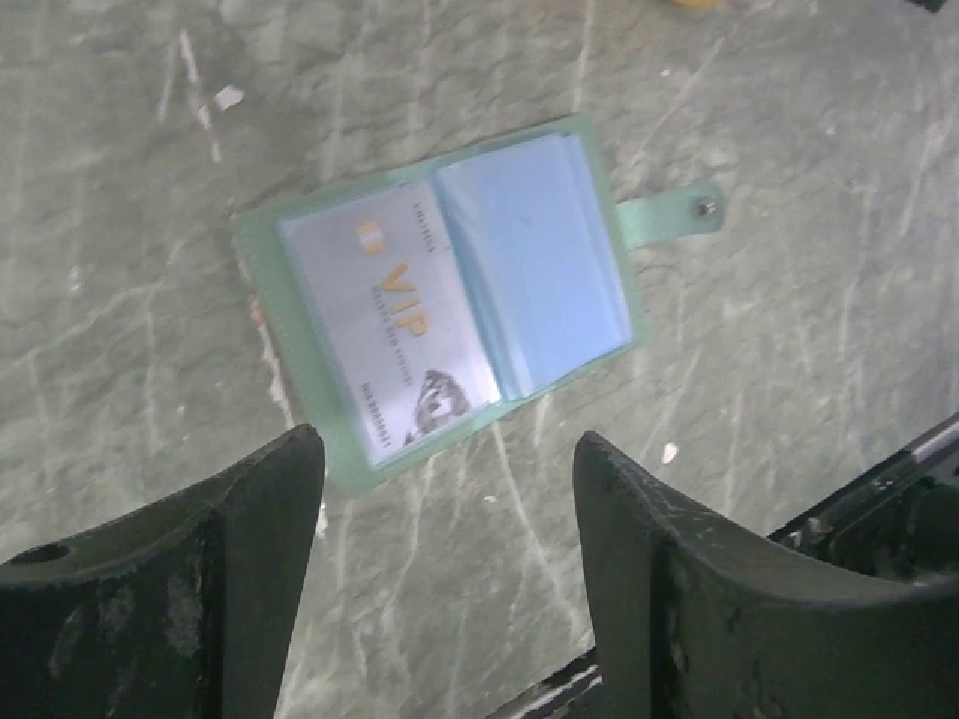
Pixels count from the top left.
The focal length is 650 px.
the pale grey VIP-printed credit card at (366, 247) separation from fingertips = 10 centimeters
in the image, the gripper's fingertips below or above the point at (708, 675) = above
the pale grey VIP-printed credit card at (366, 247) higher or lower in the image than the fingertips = higher
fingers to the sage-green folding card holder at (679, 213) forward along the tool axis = 17 centimeters
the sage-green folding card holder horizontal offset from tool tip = 10 centimeters to the right
